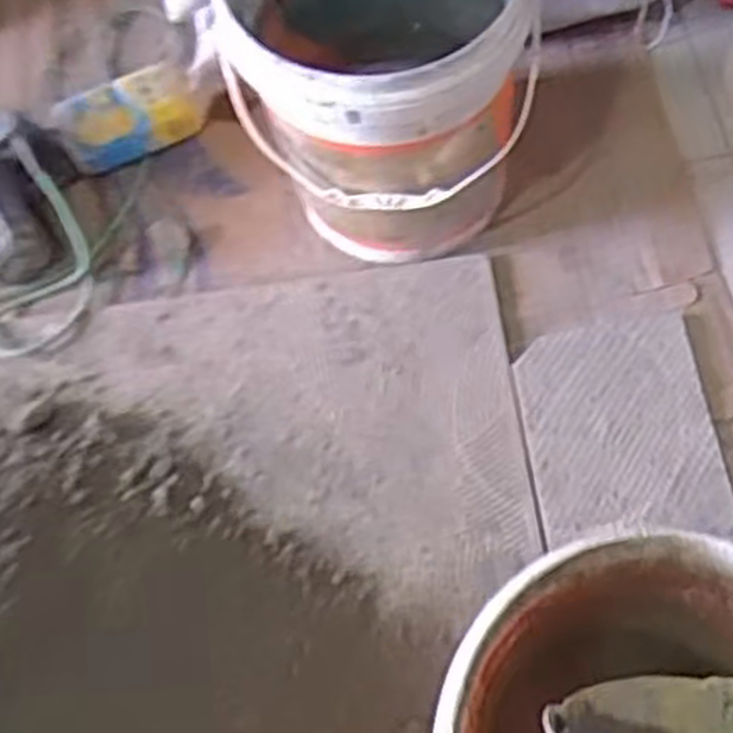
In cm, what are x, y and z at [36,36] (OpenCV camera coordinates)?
(-41.7, -42.5, 130.4)

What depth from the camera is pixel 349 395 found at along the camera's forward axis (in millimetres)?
1123

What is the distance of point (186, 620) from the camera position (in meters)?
0.988

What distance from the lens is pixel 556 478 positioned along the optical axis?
1053 millimetres

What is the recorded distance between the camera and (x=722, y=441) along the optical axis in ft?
3.467

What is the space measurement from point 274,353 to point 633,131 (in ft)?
1.782

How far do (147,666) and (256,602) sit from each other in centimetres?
12.0

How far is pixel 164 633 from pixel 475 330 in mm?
457

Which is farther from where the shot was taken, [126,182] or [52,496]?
[126,182]

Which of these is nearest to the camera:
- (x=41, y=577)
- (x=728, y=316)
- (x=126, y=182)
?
(x=41, y=577)

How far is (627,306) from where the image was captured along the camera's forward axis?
1.124 meters

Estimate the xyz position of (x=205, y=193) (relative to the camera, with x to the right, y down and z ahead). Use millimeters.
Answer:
(-194, -215, 1236)

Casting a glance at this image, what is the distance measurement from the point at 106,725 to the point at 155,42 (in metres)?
0.839

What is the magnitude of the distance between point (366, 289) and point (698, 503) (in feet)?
1.489

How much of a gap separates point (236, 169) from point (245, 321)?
0.205m

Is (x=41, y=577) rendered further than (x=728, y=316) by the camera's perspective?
No

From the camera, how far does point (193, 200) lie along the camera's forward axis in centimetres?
123.0

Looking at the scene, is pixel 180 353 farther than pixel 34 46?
No

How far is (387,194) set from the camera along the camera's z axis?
1.030 m

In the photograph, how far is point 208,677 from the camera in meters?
0.954

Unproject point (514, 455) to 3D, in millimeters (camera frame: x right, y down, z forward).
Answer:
(163, 97, 1071)

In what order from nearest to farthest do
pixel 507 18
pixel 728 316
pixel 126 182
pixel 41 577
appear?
pixel 507 18 < pixel 41 577 < pixel 728 316 < pixel 126 182

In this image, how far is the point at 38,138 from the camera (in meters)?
1.191
